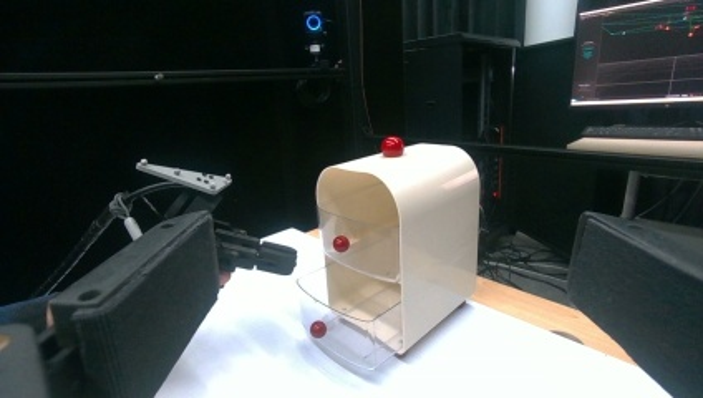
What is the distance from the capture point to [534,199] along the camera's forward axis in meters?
2.08

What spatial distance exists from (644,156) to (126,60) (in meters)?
1.50

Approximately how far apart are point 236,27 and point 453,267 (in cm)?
126.3

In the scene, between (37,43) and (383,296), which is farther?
(37,43)

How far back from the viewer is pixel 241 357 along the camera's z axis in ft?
1.37

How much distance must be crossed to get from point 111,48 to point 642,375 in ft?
4.59

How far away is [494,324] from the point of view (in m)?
0.45

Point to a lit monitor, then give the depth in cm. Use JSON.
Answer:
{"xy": [639, 50], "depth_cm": 130.0}

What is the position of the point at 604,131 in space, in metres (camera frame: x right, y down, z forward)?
(0.929, -0.246, 1.313)

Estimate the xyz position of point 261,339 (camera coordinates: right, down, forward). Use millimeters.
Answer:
(-112, 175, 448)

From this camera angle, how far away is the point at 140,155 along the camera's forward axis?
117.3 cm

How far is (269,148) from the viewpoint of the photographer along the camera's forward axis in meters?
1.49

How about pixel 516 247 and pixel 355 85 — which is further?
pixel 516 247

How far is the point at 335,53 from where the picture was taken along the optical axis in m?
1.60

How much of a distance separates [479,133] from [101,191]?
186.5 centimetres

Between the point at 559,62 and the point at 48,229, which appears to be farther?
the point at 559,62

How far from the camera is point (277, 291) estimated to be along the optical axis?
21.95 inches

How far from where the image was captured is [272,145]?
149.5 cm
